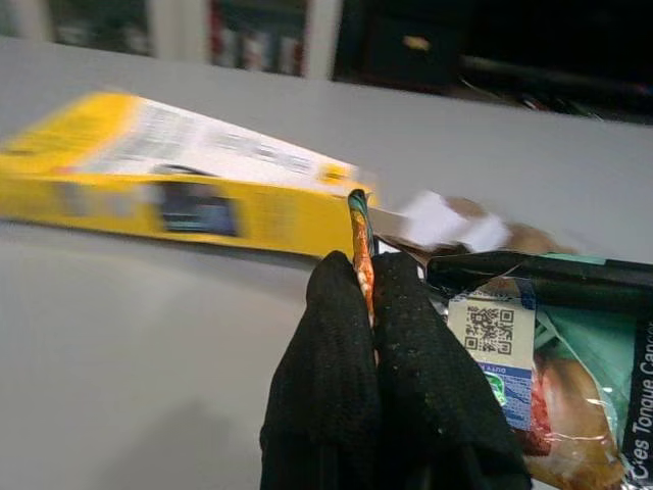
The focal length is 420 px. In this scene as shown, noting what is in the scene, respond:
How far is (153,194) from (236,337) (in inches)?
3.25

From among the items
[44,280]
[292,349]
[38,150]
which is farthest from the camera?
[38,150]

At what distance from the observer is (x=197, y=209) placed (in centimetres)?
20.5

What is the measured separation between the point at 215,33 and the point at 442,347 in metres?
1.091

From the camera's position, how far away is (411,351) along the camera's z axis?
0.064 metres

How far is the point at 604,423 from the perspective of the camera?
9.2cm

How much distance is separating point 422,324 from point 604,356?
56 millimetres

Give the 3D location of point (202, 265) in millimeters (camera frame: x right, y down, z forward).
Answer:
(-62, 11, 211)

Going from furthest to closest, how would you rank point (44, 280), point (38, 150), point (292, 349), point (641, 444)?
point (38, 150)
point (44, 280)
point (641, 444)
point (292, 349)

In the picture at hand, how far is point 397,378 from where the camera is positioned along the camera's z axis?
6.1 cm

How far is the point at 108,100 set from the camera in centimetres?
27.2

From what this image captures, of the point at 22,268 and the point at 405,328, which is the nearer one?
the point at 405,328

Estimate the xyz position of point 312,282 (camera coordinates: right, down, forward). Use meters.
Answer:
(-0.002, 0.008, 0.088)

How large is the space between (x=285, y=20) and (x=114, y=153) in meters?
0.880

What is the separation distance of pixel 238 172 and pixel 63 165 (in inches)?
3.71

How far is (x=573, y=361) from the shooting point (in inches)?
3.83

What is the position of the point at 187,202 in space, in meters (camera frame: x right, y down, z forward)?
(-0.067, -0.021, 0.203)

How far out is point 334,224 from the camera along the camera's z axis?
0.654ft

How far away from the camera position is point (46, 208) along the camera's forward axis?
0.686 ft

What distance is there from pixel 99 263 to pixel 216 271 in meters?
0.057

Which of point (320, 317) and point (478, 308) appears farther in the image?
point (478, 308)

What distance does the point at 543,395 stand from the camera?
0.097 meters

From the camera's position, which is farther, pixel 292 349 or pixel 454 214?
pixel 454 214
